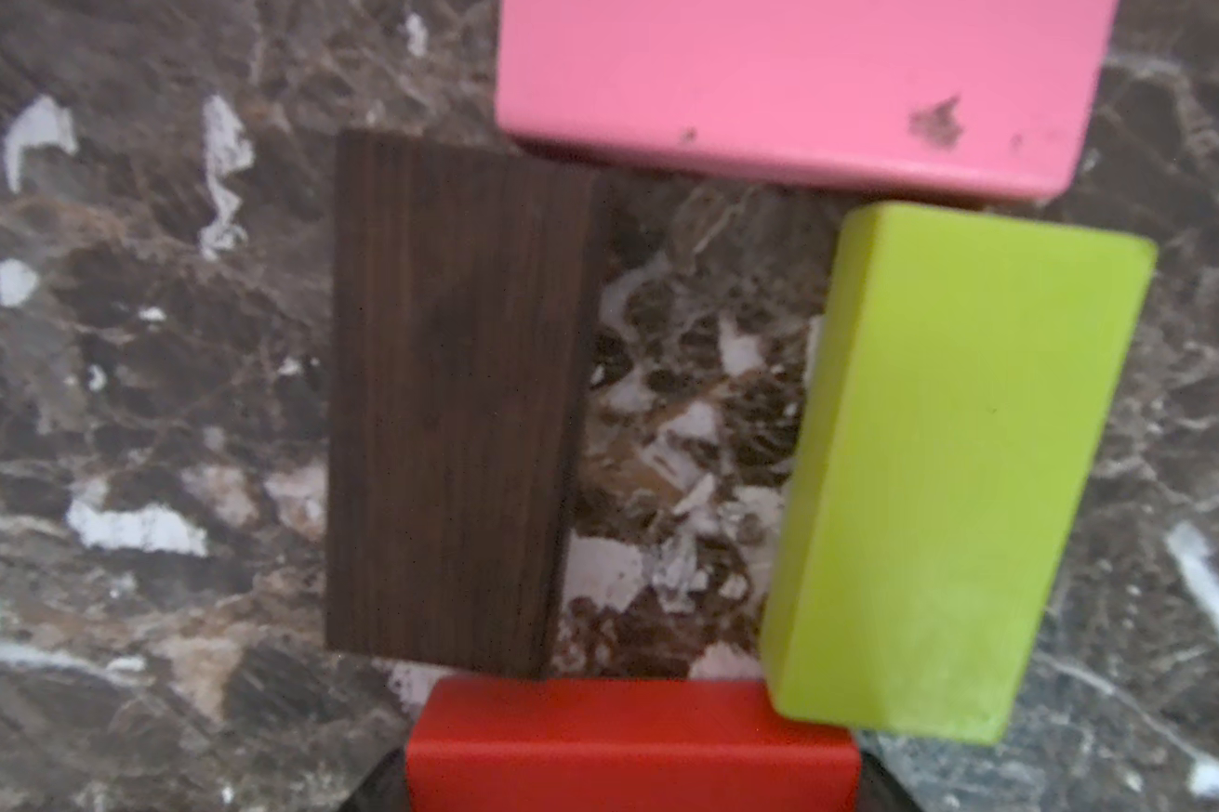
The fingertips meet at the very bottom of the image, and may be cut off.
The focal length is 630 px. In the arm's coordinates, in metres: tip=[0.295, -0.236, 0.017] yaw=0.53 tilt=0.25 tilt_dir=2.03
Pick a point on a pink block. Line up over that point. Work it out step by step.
Pink block: pixel (858, 32)
Where the gripper would land: (632, 783)
Error right in the picture ≈ 0.022 m
Error up in the picture ≈ 0.093 m
Picture right, in the arm's axes = (cos(yaw), sin(yaw)) = (cos(0.53), sin(0.53)) = (0.863, 0.506)
Picture up, in the arm's axes = (-sin(yaw), cos(yaw)) = (-0.506, 0.863)
Move = error right × picture right + error up × picture up = 0.022 × (0.863, 0.506) + 0.093 × (-0.506, 0.863) = (-0.028, 0.091) m
Target = tip + move = (0.295, -0.236) + (-0.028, 0.091) = (0.267, -0.145) m
Length of the move = √((-0.028)² + 0.091²) = 0.095 m
Lined up to begin with (within 0.02 m)? 0.095 ≥ 0.02, so no
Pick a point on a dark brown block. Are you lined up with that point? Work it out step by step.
Dark brown block: pixel (468, 233)
Where the gripper would land: (632, 783)
Error right in the picture ≈ -0.018 m
Error up in the picture ≈ 0.074 m
Picture right, in the arm's axes = (cos(yaw), sin(yaw)) = (cos(0.53), sin(0.53)) = (0.863, 0.506)
Picture up, in the arm's axes = (-sin(yaw), cos(yaw)) = (-0.506, 0.863)
Move = error right × picture right + error up × picture up = -0.018 × (0.863, 0.506) + 0.074 × (-0.506, 0.863) = (-0.053, 0.055) m
Target = tip + move = (0.295, -0.236) + (-0.053, 0.055) = (0.242, -0.181) m
Length of the move = √((-0.053)² + 0.055²) = 0.076 m
Lined up (within 0.02 m)? 0.076 ≥ 0.02, so no
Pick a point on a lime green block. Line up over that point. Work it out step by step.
Lime green block: pixel (982, 314)
Where the gripper would land: (632, 783)
Error right in the picture ≈ 0.038 m
Error up in the picture ≈ 0.066 m
Picture right, in the arm's axes = (cos(yaw), sin(yaw)) = (cos(0.53), sin(0.53)) = (0.863, 0.506)
Picture up, in the arm's axes = (-sin(yaw), cos(yaw)) = (-0.506, 0.863)
Move = error right × picture right + error up × picture up = 0.038 × (0.863, 0.506) + 0.066 × (-0.506, 0.863) = (-0.001, 0.076) m
Target = tip + move = (0.295, -0.236) + (-0.001, 0.076) = (0.294, -0.160) m
Length of the move = √((-0.001)² + 0.076²) = 0.076 m
Lined up to begin with (within 0.02 m)? 0.076 ≥ 0.02, so no
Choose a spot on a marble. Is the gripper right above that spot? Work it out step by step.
Marble: pixel (46, 674)
Where the gripper would land: (632, 783)
Error right in the picture ≈ -0.095 m
Error up in the picture ≈ 0.012 m
Picture right, in the arm's axes = (cos(yaw), sin(yaw)) = (cos(0.53), sin(0.53)) = (0.863, 0.506)
Picture up, in the arm's axes = (-sin(yaw), cos(yaw)) = (-0.506, 0.863)
Move = error right × picture right + error up × picture up = -0.095 × (0.863, 0.506) + 0.012 × (-0.506, 0.863) = (-0.088, -0.038) m
Target = tip + move = (0.295, -0.236) + (-0.088, -0.038) = (0.207, -0.274) m
Length of the move = √((-0.088)² + (-0.038)²) = 0.096 m
Lined up (within 0.02 m)? 0.096 ≥ 0.02, so no
